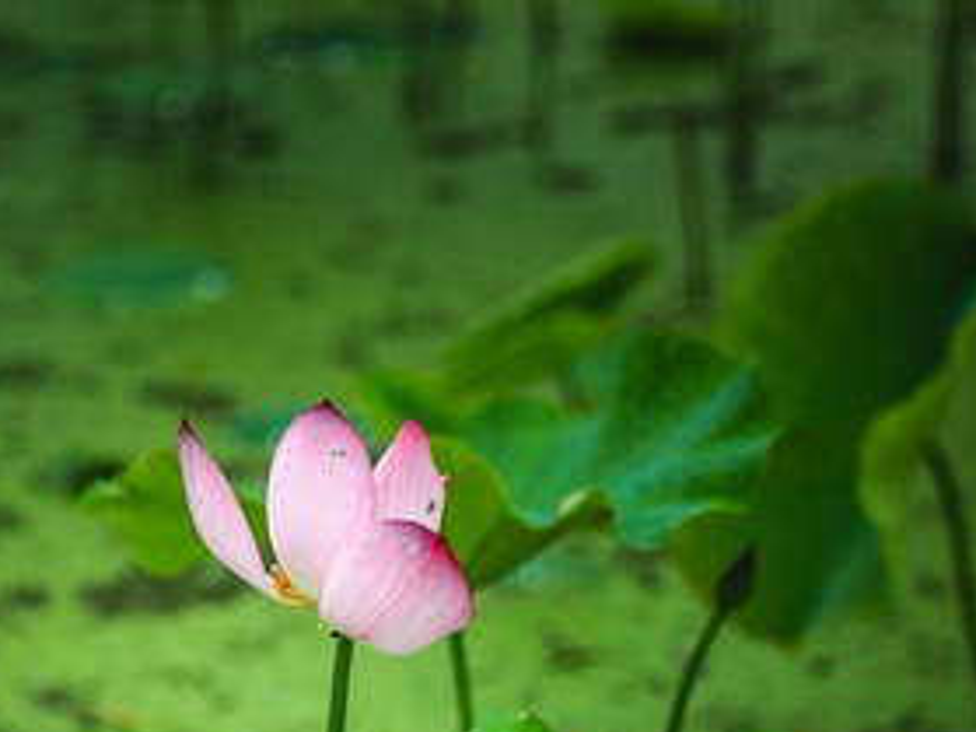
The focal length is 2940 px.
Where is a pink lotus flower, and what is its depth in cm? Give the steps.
Pixel: (341, 530)
Opposite edges: (183, 443), (470, 604)
Size in the image = √((470 − 183)² + (604 − 443)²) = 329 px
Actual size ≈ 14.6 cm
Depth = focal length × actual size / size in the image = 2940 × 14.6 / 329 = 130.5 cm
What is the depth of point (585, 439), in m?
1.693
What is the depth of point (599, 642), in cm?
243.6
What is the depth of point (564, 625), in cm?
247.3
